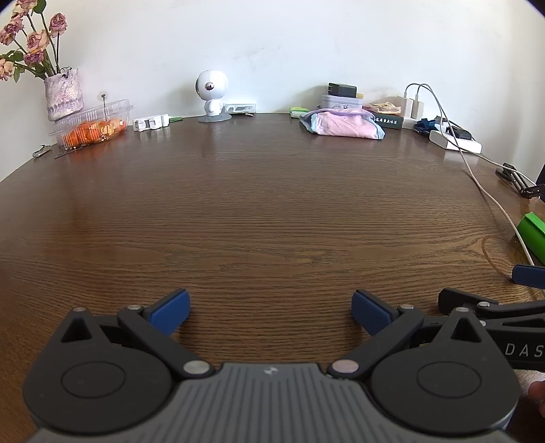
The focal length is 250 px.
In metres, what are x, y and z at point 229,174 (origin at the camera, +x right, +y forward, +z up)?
(-0.055, 0.314, 0.072)

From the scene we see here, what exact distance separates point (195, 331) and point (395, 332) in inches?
4.44

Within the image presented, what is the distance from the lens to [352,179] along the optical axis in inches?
12.03

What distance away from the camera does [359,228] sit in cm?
22.3

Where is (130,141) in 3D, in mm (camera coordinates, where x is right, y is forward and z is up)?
(-322, 485, 203)

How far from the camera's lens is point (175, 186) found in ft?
0.95

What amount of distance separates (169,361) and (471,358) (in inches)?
3.44

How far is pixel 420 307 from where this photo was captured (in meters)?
0.15

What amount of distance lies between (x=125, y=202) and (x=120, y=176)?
94 mm

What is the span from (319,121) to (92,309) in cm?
47.1

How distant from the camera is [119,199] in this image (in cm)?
26.9

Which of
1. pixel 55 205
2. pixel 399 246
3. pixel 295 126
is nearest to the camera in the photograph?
pixel 399 246

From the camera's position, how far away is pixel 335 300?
0.526ft

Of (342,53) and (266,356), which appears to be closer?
(266,356)

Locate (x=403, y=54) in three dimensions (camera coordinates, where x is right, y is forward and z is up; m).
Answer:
(0.372, 0.530, 0.506)

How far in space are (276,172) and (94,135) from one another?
0.52 metres

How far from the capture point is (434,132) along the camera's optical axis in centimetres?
49.8

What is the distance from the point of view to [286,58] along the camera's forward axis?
567 millimetres

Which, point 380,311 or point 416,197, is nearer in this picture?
point 380,311

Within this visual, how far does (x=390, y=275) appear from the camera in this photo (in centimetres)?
17.6

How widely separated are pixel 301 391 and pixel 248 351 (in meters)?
0.09

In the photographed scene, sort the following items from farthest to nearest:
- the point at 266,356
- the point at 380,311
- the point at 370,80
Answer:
the point at 370,80 > the point at 266,356 > the point at 380,311

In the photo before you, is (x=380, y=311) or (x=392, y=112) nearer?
(x=380, y=311)
